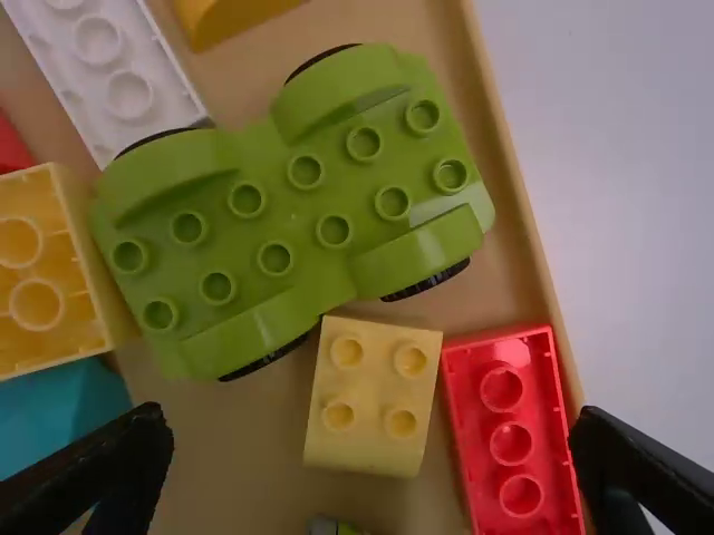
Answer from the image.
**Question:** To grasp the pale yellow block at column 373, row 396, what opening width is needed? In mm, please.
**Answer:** About 32 mm.

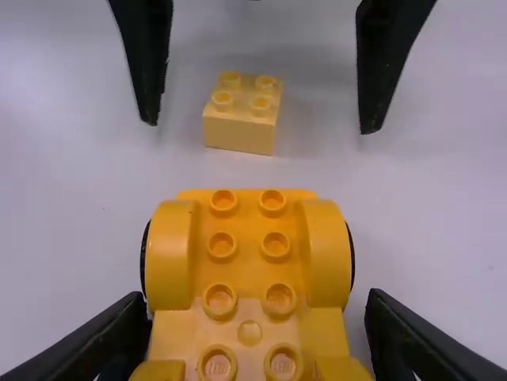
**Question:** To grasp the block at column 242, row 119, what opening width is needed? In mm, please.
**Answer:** About 32 mm.

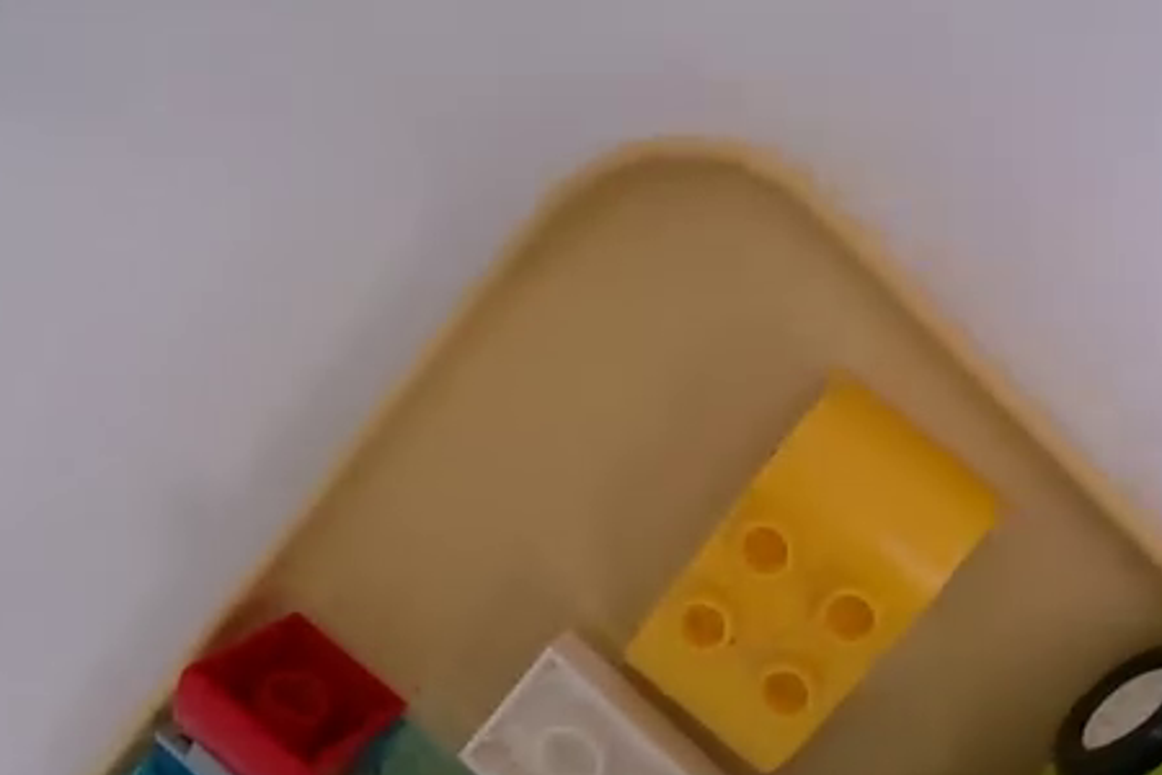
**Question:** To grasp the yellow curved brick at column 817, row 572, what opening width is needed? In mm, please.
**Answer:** About 31 mm.

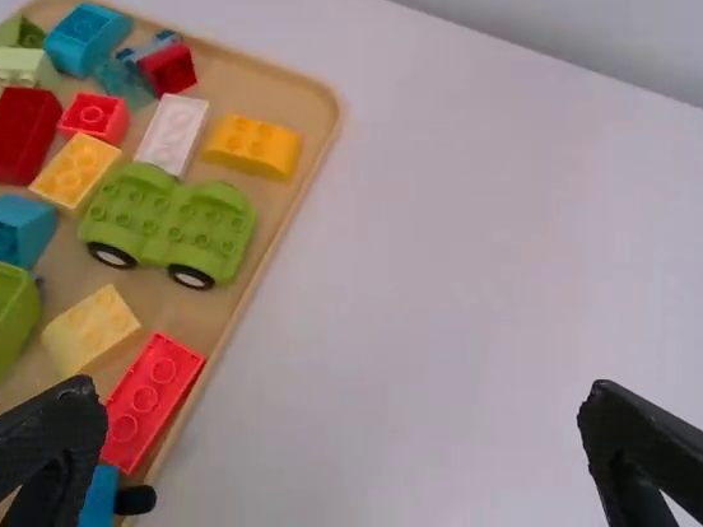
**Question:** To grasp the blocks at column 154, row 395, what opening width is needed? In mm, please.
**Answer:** About 34 mm.

